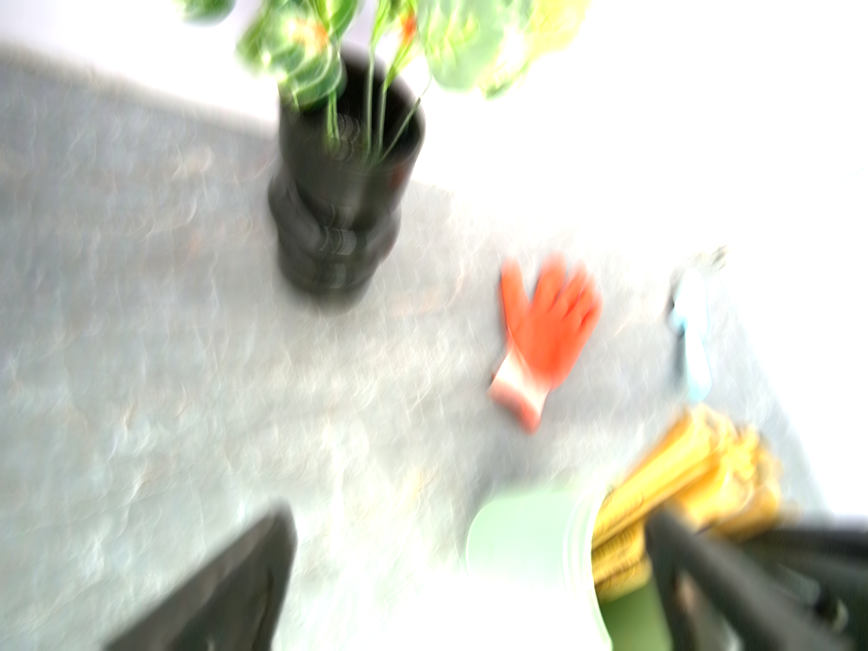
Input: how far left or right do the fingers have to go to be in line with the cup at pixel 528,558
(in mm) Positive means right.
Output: 44
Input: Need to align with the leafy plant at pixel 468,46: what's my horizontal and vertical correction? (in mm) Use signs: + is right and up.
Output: 4, 120
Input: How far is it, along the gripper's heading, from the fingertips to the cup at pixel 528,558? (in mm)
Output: 87
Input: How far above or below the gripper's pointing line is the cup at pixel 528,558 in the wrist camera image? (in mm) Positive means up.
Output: -152
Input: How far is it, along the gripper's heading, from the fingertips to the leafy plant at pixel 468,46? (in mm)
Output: 161
